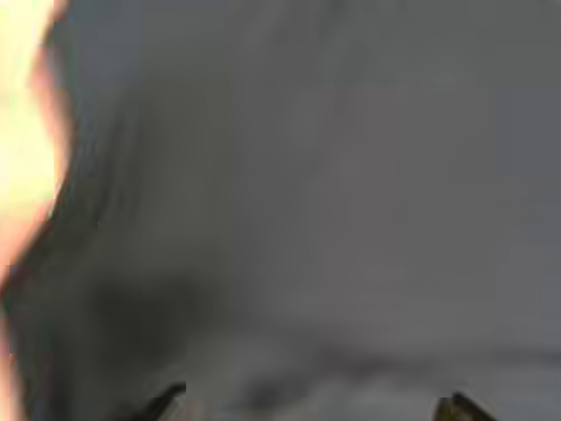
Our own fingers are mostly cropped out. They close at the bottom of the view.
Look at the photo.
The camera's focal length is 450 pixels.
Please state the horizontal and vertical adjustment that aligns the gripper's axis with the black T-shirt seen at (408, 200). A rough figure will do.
right: 6cm and down: 3cm
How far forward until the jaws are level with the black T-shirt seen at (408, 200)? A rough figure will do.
21cm
